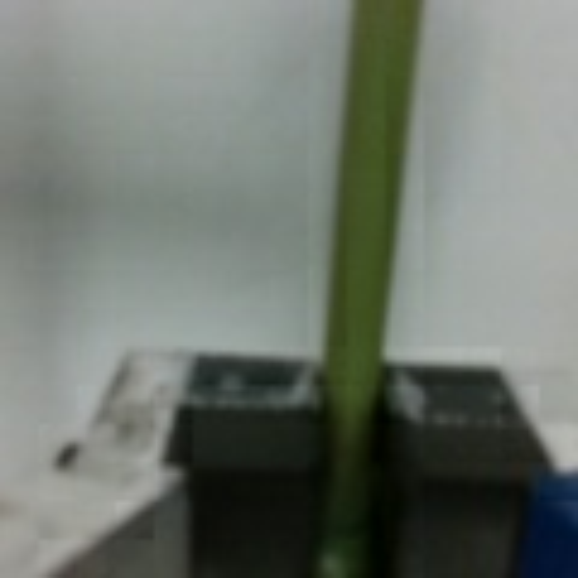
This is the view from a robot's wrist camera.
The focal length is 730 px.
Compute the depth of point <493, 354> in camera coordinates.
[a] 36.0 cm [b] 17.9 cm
b
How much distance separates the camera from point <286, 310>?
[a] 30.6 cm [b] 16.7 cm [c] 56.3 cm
b
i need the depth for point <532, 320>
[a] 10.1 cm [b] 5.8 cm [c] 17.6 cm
c
